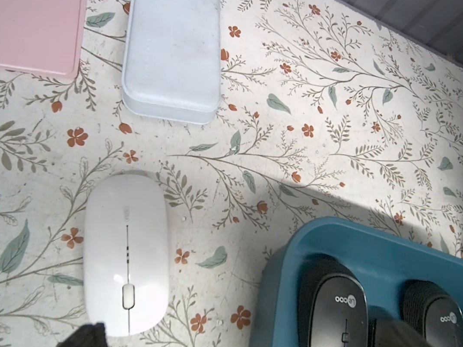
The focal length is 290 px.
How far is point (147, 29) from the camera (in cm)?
27.1
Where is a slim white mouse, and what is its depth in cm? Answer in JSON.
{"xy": [125, 224], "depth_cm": 20.6}
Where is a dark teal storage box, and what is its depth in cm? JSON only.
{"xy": [387, 260], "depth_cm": 27.5}
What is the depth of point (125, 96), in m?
0.254
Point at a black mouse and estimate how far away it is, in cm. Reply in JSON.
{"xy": [332, 310], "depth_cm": 23.8}
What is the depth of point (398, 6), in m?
0.479
